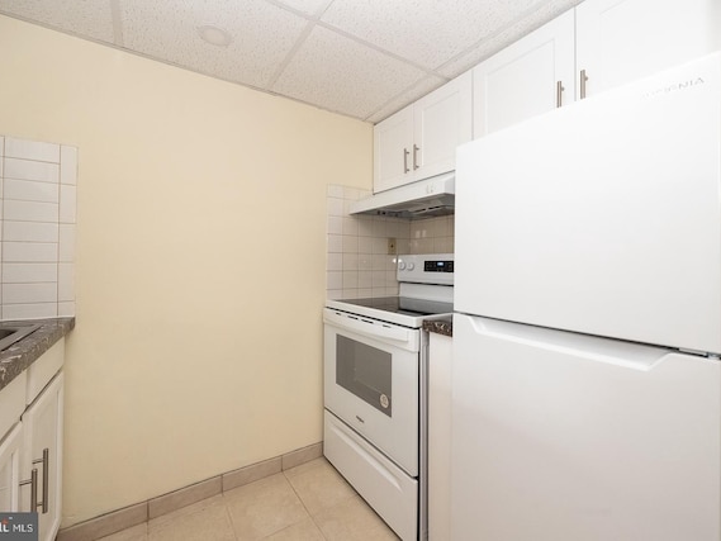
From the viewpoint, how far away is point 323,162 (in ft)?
6.34

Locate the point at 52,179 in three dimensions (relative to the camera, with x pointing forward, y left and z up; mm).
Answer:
(1264, 1221, 362)

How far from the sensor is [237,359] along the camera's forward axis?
1663 mm

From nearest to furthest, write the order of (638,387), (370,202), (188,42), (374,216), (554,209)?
(638,387) → (554,209) → (188,42) → (370,202) → (374,216)

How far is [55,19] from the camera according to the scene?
121 centimetres

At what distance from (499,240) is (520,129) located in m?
0.32

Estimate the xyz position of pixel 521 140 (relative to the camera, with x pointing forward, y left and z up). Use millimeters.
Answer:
(941, -465, 377)

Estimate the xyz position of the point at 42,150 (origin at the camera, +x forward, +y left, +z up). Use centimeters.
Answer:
(125, 125, 47)

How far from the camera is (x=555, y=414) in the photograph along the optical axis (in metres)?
0.85

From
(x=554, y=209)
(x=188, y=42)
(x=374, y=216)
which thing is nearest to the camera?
(x=554, y=209)

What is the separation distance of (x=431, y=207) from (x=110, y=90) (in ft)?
5.24

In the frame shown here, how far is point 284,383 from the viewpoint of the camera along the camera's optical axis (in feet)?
5.94

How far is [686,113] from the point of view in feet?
2.18

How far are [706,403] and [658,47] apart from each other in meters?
1.02

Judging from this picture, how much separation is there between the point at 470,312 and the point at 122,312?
1442 mm

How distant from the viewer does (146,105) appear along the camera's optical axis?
1441mm

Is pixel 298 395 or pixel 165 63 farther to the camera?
pixel 298 395

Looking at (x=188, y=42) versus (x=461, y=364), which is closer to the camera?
(x=461, y=364)

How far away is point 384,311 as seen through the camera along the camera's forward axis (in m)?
1.49

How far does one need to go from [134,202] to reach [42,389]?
30.9 inches

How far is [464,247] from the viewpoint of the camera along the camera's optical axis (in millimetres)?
1102

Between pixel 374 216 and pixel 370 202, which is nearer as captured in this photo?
pixel 370 202

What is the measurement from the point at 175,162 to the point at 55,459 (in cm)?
127
